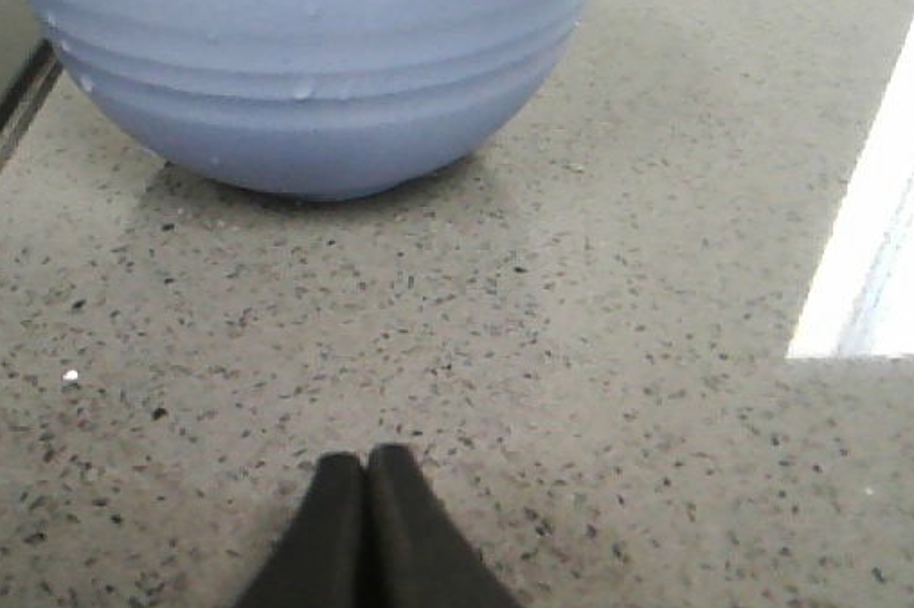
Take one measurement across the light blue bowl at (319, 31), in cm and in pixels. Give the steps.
Actual size ≈ 11.6 cm
Edge pixels: (45, 30), (571, 30)
Size in pixels = 571 − 45 = 526 px
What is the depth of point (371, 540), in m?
0.091
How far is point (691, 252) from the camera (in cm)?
21.8
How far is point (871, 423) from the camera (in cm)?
17.4
